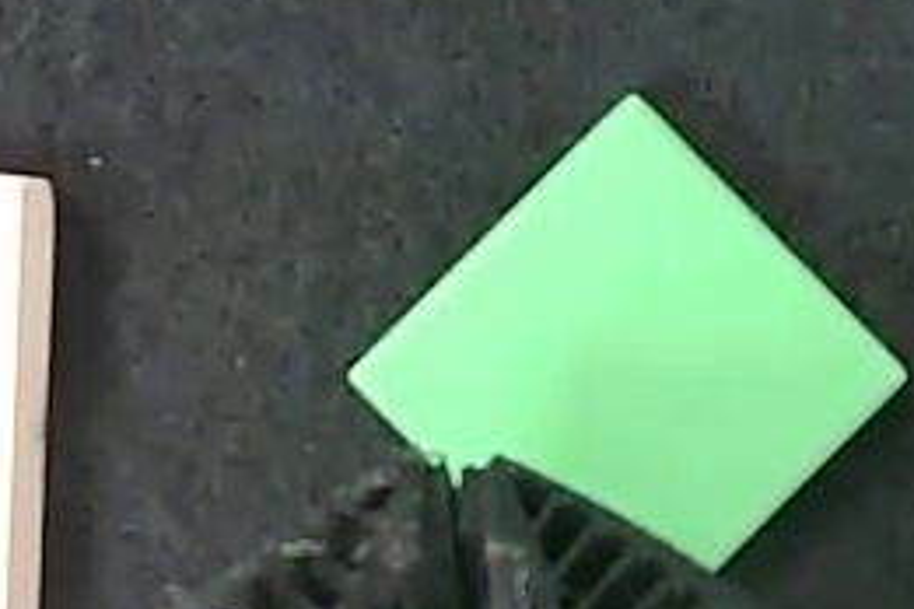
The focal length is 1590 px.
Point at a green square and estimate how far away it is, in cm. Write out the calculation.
Location: (635, 337)
Edge pixels: (486, 231), (771, 515)
Span in pixels = √((771 − 486)² + (515 − 231)²) = 402 px
Real span ≈ 3.5 cm
Depth = focal length × real span / span in pixels = 1590 × 3.5 / 402 = 13.8 cm
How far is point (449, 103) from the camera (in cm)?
14.6
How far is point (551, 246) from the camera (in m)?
0.137
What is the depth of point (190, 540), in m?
0.147
